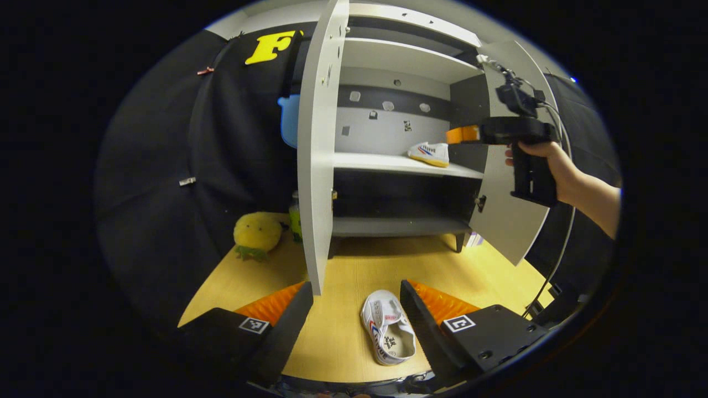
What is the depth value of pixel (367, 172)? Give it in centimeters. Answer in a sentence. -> Pixel (367, 172) lies at roughly 66.0 centimeters from the camera.
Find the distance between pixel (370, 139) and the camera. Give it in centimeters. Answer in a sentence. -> Pixel (370, 139) is at a depth of 63.2 centimeters.
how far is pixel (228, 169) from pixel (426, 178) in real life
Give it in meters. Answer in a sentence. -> The estimated distance from pixel (228, 169) to pixel (426, 178) is 0.929 meters.
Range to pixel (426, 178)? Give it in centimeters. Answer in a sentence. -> From the viewpoint of this photo, pixel (426, 178) is 67.0 centimeters away.
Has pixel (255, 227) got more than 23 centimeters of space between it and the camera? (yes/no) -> Yes.
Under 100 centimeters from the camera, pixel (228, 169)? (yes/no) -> Yes.
